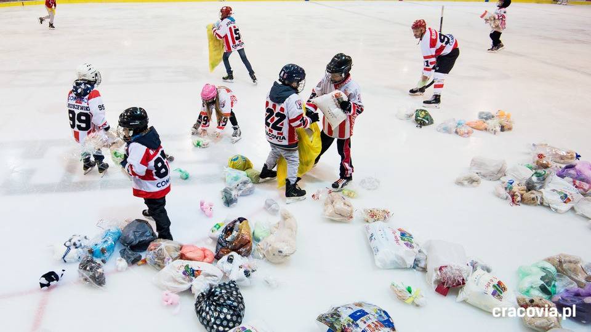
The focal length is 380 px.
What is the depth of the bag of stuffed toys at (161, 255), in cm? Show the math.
Opposite edges: (146, 253), (180, 253)
Actual size ≈ 28.3 cm
Size in the image = 180 - 146 = 34 px
Depth = focal length * actual size / size in the image = 380 * 28.3 / 34 = 316.3 cm
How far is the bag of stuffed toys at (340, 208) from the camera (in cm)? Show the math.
Opposite edges: (323, 207), (353, 207)
Actual size ≈ 29.9 cm
Size in the image = 353 - 323 = 30 px
Depth = focal length * actual size / size in the image = 380 * 29.9 / 30 = 378.7 cm
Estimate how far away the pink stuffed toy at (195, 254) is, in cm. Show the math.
Opposite edges: (180, 251), (214, 255)
Actual size ≈ 29.0 cm
Size in the image = sqrt((214 - 180)^2 + (255 - 251)^2) = 34 px
Depth = focal length * actual size / size in the image = 380 * 29.0 / 34 = 324.1 cm
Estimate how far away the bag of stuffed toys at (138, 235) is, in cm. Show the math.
Opposite edges: (148, 221), (124, 246)
Actual size ≈ 30.6 cm
Size in the image = sqrt((148 - 124)^2 + (246 - 221)^2) = 35 px
Depth = focal length * actual size / size in the image = 380 * 30.6 / 35 = 332.2 cm
